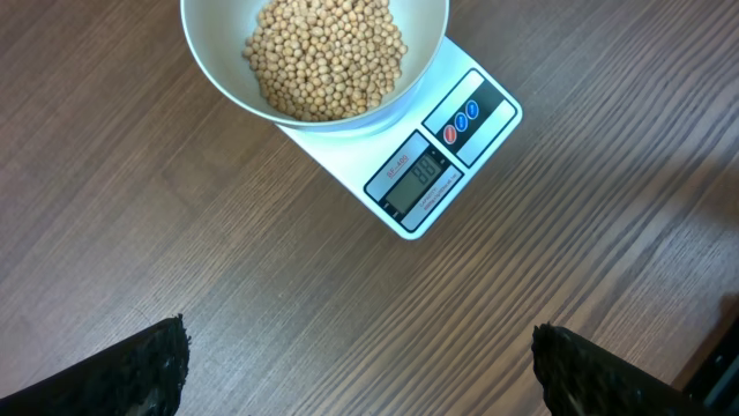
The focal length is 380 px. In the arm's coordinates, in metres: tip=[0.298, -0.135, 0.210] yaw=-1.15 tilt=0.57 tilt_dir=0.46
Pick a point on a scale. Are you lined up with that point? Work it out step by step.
Scale: pixel (407, 162)
Where the gripper would land: (375, 279)
Offset right in the image ≈ 0.025 m
Offset up in the image ≈ 0.095 m
Image right, in the arm's axes = (cos(yaw), sin(yaw)) = (cos(-1.15), sin(-1.15)) = (0.408, -0.913)
Image up, in the arm's axes = (-sin(yaw), cos(yaw)) = (0.913, 0.408)
Move = offset right · image right + offset up · image up = 0.025 · (0.408, -0.913) + 0.095 · (0.913, 0.408) = (0.097, 0.016) m
Target = tip + move = (0.298, -0.135) + (0.097, 0.016) = (0.395, -0.119) m
Distance to move = √(0.097² + 0.016²) = 0.098 m
Lined up (within 0.02 m)? 0.098 ≥ 0.02, so no
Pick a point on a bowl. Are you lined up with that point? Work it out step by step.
Bowl: pixel (219, 21)
Where the gripper would land: (375, 279)
Offset right in the image ≈ -0.110 m
Offset up in the image ≈ 0.182 m
Image right, in the arm's axes = (cos(yaw), sin(yaw)) = (cos(-1.15), sin(-1.15)) = (0.408, -0.913)
Image up, in the arm's axes = (-sin(yaw), cos(yaw)) = (0.913, 0.408)
Move = offset right · image right + offset up · image up = -0.110 · (0.408, -0.913) + 0.182 · (0.913, 0.408) = (0.121, 0.175) m
Target = tip + move = (0.298, -0.135) + (0.121, 0.175) = (0.419, 0.040) m
Distance to move = √(0.121² + 0.175²) = 0.213 m
Lined up (within 0.02 m)? 0.213 ≥ 0.02, so no
